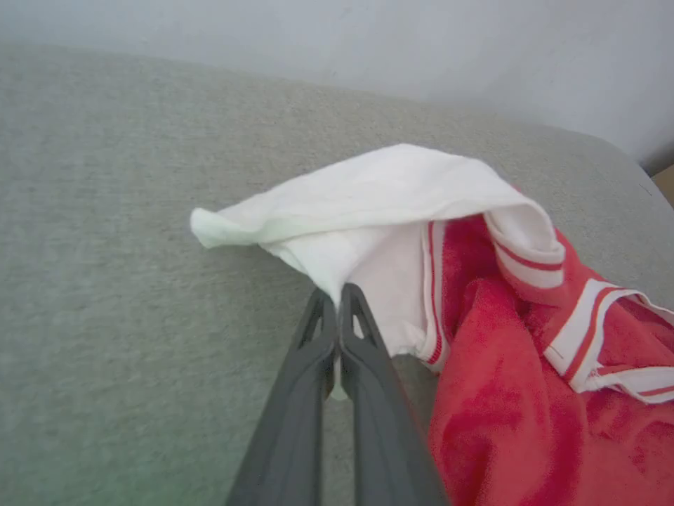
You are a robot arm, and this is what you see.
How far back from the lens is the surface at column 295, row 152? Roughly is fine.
The depth is 19 cm.

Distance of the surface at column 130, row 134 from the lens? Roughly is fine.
Maybe 16 cm.

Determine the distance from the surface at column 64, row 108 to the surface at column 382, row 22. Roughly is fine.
Around 28 cm.

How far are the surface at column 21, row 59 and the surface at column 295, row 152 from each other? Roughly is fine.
I'd say 14 cm.

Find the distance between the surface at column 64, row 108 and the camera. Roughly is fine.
It's roughly 15 cm from the lens.

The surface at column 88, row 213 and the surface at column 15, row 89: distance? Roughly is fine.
approx 8 cm

